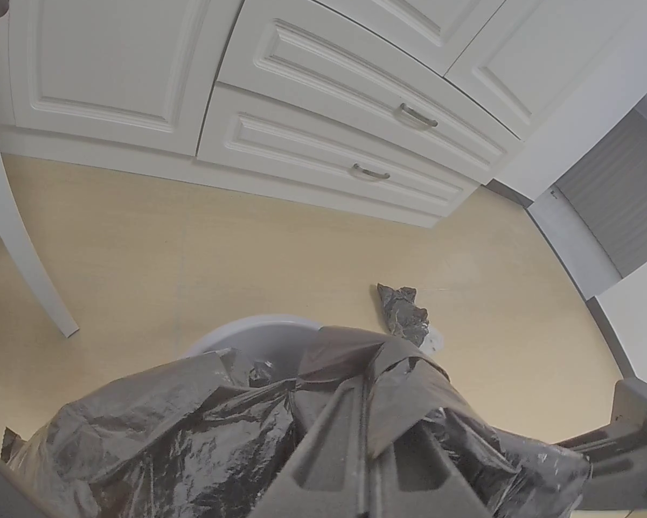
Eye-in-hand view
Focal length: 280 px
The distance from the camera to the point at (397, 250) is 82.0 cm.
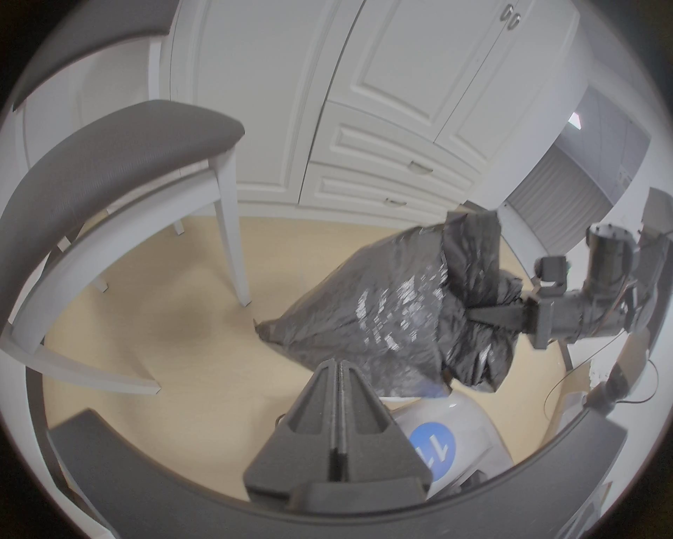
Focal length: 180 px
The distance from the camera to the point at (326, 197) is 65.1 cm.
